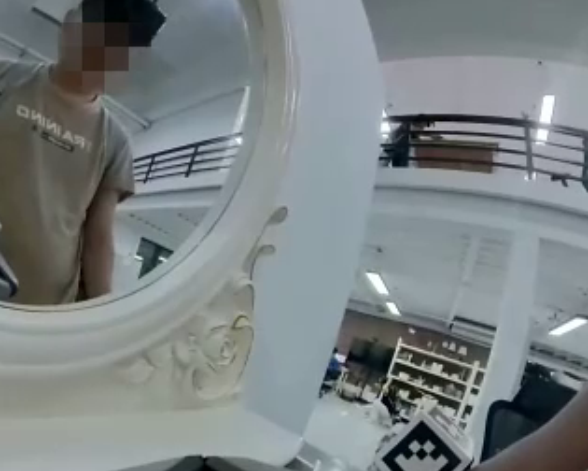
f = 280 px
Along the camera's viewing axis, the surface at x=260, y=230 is 40.7 cm out.
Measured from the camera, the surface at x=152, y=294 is 25.8 cm away.
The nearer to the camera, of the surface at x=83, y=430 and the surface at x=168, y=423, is the surface at x=83, y=430.
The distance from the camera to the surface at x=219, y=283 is 33.5 cm.
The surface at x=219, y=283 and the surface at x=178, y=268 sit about 5.6 cm from each other.
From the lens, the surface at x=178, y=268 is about 30.3 cm away.
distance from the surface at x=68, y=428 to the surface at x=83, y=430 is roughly 1.5 cm
